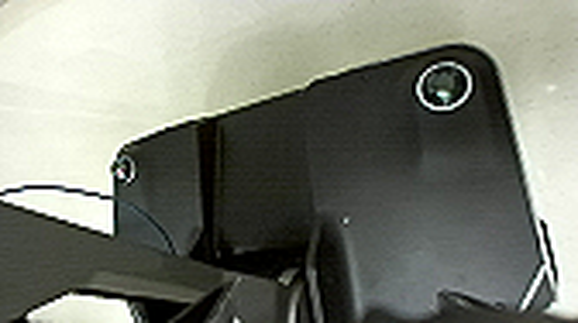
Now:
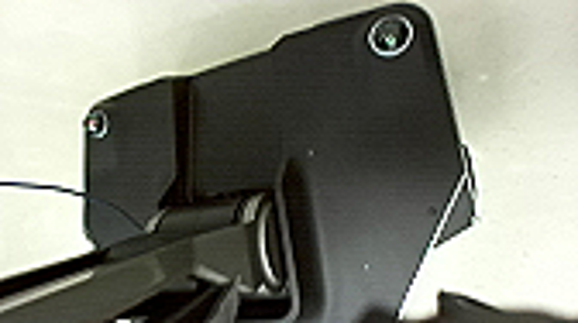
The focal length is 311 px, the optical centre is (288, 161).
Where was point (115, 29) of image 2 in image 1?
[145, 54]
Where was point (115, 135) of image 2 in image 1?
[142, 180]
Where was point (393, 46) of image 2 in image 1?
[448, 101]
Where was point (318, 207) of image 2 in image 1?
[357, 286]
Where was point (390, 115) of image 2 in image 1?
[444, 181]
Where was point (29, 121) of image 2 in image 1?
[69, 145]
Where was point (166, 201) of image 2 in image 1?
[193, 256]
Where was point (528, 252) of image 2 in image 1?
out of view
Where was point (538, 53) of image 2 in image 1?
out of view
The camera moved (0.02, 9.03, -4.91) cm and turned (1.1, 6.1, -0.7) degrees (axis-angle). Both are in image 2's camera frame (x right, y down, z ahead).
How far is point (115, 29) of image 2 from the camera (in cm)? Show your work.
Match in image 1: (145, 54)
Lens distortion: small
Corrected for the turn = (145, 54) rotated by (-1.1, -6.1, 0.7) degrees = (105, 53)
Disparity in y = 53 - 29 = 24 px
Pixels from centre = 53 - 161 = -108 px
Depth = (focal length * move down - pixels from centre * move ahead) / disparity = (311 * 9.03 - (-108) * (-4.91)) / 24 = (2808.33 - 530.28) / 24 = 2278.05 / 24 = 94.9 cm
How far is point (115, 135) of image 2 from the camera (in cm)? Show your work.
Match in image 1: (142, 180)
Lens distortion: small
Corrected for the turn = (142, 180) rotated by (-1.1, -6.1, 0.7) degrees = (99, 185)
Disparity in y = 185 - 135 = 50 px
Pixels from centre = 185 - 161 = 24 px
Depth = (focal length * move down - pixels from centre * move ahead) / disparity = (311 * 9.03 - 24 * (-4.91)) / 50 = (2808.33 - (-117.84)) / 50 = 2926.17 / 50 = 58.5 cm
